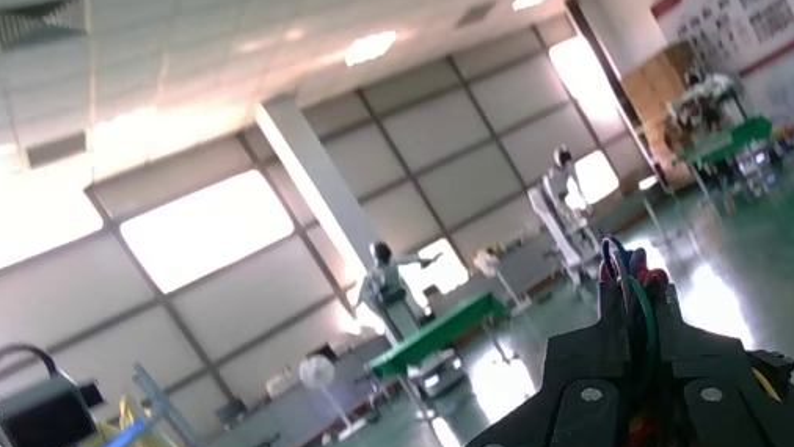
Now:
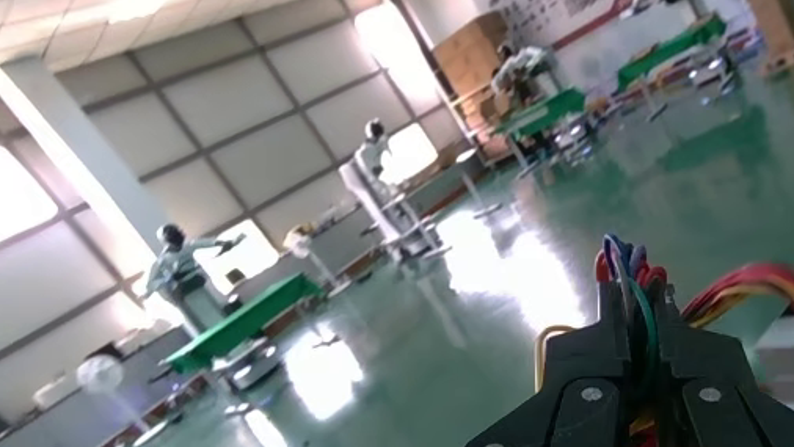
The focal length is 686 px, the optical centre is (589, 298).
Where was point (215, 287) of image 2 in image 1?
[414, 300]
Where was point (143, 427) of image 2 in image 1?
[347, 422]
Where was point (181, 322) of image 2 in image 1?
[384, 330]
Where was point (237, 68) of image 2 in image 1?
[445, 101]
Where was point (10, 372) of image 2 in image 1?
[250, 364]
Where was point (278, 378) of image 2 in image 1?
[462, 389]
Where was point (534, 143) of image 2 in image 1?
[716, 171]
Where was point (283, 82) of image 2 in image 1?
[483, 113]
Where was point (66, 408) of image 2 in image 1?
[289, 399]
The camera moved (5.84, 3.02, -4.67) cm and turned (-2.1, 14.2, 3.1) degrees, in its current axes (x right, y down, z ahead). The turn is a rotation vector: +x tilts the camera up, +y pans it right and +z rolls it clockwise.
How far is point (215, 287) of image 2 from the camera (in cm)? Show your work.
Same point in image 1: (414, 300)
Lens distortion: small
With the camera's turn undone = (414, 300) rotated by (2.1, -14.2, -3.1) degrees = (216, 289)
Parallax in y = 289 − 287 = 2 px, too small to triangulate
Depth by eye ≈ 638.0 cm
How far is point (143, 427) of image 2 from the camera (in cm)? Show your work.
Same point in image 1: (347, 422)
Lens distortion: small
With the camera's turn undone = (347, 422) rotated by (2.1, -14.2, -3.1) degrees = (143, 430)
Parallax in y = 430 − 427 = 3 px, too small to triangulate
Depth by eye ≈ 641.7 cm
